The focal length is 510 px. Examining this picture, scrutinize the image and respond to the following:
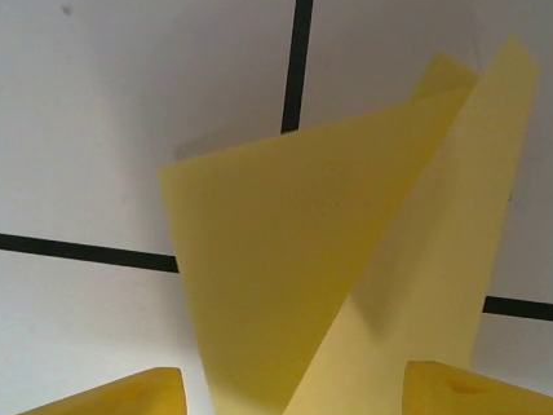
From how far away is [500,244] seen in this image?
0.116m

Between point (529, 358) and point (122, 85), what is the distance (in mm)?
114

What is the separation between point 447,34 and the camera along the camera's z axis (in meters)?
0.113

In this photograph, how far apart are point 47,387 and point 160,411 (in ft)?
0.200

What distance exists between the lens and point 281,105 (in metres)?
0.117

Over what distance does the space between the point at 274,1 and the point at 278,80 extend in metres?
0.018

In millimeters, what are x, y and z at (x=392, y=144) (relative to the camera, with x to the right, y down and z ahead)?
(26, -14, 113)

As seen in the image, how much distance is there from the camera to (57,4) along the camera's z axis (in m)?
0.119

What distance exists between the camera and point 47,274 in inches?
4.89

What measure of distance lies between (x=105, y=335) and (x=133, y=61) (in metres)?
0.066

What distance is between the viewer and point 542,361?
0.117 m

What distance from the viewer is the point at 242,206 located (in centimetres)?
11.4

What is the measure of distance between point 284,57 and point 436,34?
34 mm

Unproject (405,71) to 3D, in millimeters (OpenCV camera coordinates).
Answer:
(29, -31, 115)

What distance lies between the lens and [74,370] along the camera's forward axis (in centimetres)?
12.5

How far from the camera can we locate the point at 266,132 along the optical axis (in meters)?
0.118

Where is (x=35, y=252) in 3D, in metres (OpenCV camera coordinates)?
(-0.059, 0.011, 0.124)

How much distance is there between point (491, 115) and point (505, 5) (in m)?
0.025
